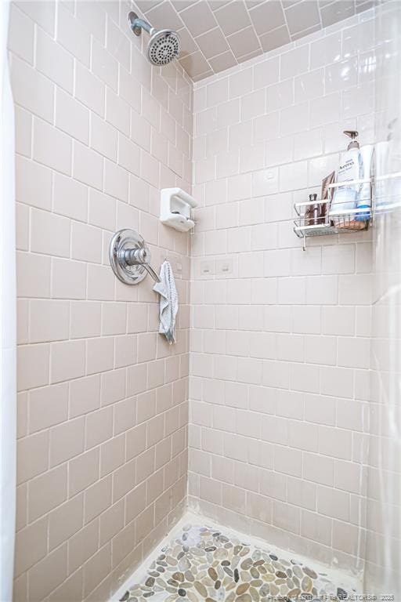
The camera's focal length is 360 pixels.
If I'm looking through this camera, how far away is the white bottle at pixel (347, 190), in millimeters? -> Approximately 966 mm.
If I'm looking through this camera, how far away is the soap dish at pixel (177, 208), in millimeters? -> Approximately 1241 mm.
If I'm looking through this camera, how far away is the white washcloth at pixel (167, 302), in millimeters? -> Approximately 1165 mm.
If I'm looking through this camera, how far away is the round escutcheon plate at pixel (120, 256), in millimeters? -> Approximately 995 mm.
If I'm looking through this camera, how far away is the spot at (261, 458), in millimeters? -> Approximately 1219 mm.
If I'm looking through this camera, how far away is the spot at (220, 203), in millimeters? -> Approximately 1312 mm.
